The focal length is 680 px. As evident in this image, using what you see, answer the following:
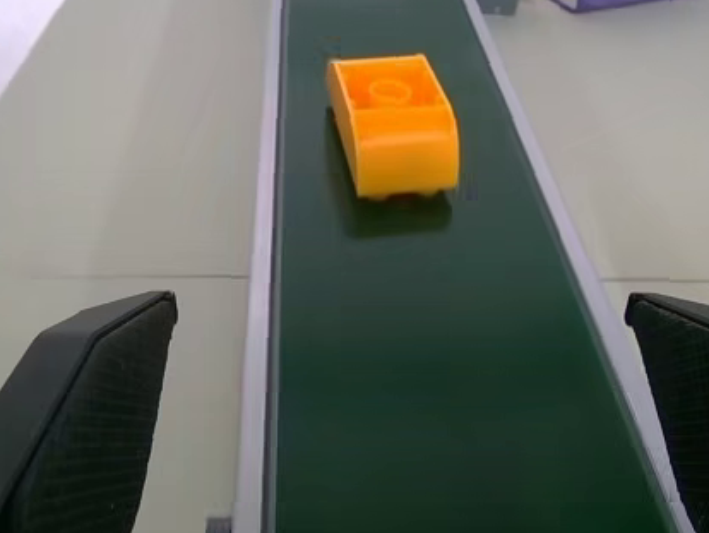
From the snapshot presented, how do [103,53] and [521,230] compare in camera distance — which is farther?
[103,53]

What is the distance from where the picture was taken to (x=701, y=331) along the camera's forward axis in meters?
0.084

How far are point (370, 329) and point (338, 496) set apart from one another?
0.143ft

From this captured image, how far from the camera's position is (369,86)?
0.204 metres

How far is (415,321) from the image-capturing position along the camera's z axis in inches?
6.43

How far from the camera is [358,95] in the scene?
0.204 meters

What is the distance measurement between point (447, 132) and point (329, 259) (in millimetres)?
50

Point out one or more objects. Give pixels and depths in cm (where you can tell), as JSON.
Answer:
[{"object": "orange block", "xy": [394, 124], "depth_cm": 19.1}, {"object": "conveyor", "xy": [461, 425]}]

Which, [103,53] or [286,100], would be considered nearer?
[286,100]

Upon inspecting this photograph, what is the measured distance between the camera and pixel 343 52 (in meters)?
0.262

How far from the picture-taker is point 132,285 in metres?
0.279

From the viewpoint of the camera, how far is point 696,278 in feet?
0.955

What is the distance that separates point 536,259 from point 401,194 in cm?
4.4

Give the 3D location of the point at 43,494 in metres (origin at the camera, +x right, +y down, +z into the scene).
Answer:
(-0.028, 0.021, 0.060)

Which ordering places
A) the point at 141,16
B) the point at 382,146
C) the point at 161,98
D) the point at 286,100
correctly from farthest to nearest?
the point at 141,16 > the point at 161,98 > the point at 286,100 > the point at 382,146

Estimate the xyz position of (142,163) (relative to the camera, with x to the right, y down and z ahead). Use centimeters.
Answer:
(-10.6, -5.2, 33.6)

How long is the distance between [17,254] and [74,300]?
42 millimetres

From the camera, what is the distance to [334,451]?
13.5 centimetres
